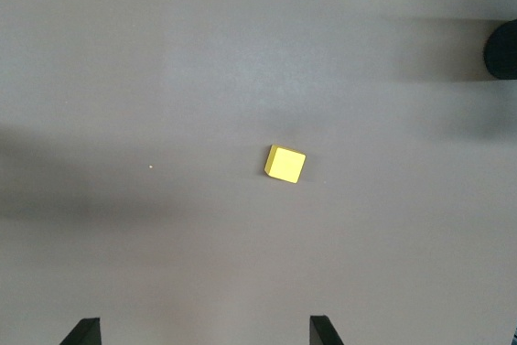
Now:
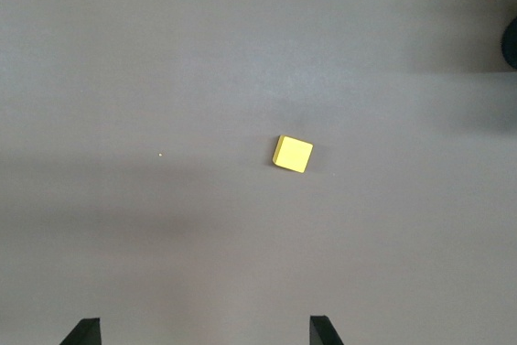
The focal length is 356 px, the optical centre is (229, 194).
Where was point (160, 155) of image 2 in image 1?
[151, 166]
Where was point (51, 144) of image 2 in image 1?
[36, 157]
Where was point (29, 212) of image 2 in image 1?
[15, 228]
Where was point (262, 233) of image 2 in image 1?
[255, 242]
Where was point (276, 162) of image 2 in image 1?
[269, 173]
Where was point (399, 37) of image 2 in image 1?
[388, 46]
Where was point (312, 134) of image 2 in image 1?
[304, 144]
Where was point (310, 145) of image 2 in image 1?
[303, 156]
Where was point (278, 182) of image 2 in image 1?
[270, 191]
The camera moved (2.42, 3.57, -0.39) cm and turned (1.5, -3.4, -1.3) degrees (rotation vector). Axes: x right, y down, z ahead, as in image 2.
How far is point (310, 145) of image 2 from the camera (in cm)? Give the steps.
Same point in image 1: (303, 156)
Lens distortion: small
With the camera's turn undone = (303, 156) rotated by (-1.5, 3.4, 1.3) degrees = (326, 167)
Parallax in y = 167 - 145 = 22 px
Pixels from centre = 167 - 194 = -27 px
Depth = (focal length * move down - pixels from centre * move ahead) / parallax = (356 * 3.57 - (-27) * (-0.39)) / 22 = (1270.92 - 10.53) / 22 = 1260.39 / 22 = 57.3 cm
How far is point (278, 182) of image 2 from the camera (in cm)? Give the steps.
Same point in image 1: (270, 191)
Lens distortion: small
With the camera's turn undone = (270, 191) rotated by (-1.5, 3.4, 1.3) degrees = (292, 202)
Parallax in y = 202 - 182 = 20 px
Pixels from centre = 202 - 194 = 8 px
Depth = (focal length * move down - pixels from centre * move ahead) / parallax = (356 * 3.57 - 8 * (-0.39)) / 20 = (1270.92 - (-3.12)) / 20 = 1274.04 / 20 = 63.7 cm
